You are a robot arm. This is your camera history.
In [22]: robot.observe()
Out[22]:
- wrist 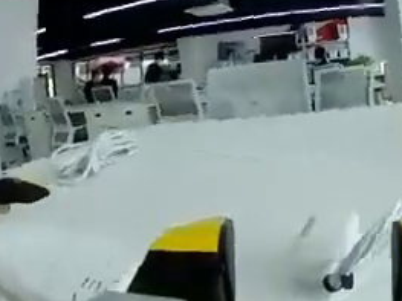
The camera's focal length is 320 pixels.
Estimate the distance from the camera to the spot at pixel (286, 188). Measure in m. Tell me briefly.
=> Around 0.40m.
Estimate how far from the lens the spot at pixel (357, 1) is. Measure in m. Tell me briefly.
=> The spot at pixel (357, 1) sits about 4.20m away.
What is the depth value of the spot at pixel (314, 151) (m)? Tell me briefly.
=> 0.54m, roughly.
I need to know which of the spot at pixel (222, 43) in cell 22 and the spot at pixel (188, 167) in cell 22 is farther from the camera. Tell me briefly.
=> My answer is the spot at pixel (222, 43) in cell 22.
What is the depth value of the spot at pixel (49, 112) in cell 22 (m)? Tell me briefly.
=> It's 3.48m away.
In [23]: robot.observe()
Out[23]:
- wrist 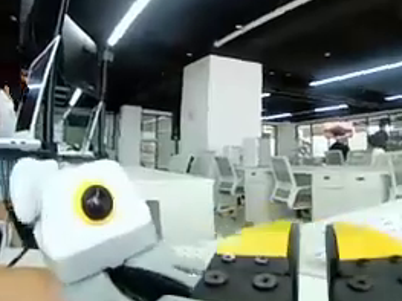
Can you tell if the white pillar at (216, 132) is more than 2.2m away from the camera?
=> yes
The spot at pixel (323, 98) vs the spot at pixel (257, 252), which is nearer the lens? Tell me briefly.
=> The closer one is the spot at pixel (257, 252).
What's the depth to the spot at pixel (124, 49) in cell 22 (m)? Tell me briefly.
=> Roughly 5.34m.
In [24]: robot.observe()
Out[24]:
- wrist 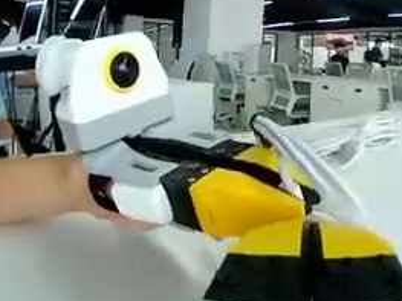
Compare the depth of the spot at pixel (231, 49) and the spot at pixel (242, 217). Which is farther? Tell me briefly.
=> Looks like the spot at pixel (231, 49).
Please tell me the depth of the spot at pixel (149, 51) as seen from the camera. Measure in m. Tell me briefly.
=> It's 0.22m away.
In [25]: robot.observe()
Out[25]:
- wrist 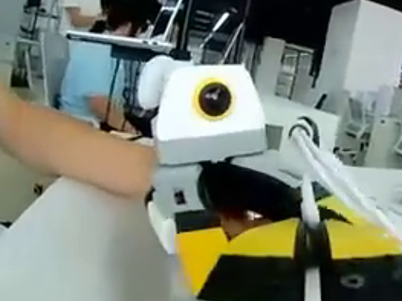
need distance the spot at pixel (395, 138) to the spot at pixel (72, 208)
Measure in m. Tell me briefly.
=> Roughly 3.70m in a straight line.
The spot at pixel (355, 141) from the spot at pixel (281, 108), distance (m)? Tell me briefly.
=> roughly 2.47m
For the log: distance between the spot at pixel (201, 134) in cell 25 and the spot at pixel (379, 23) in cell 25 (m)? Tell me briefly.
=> It comes to 5.14m.
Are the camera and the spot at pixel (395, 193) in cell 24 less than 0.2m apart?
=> no
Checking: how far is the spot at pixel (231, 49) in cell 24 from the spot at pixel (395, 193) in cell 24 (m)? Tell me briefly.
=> The distance is about 4.74m.
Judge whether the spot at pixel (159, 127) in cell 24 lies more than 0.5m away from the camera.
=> no
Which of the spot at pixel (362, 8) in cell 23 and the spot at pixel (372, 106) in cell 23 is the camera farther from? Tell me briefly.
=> It's the spot at pixel (372, 106) in cell 23.
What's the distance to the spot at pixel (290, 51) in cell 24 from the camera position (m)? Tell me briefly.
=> It's about 4.96m away.
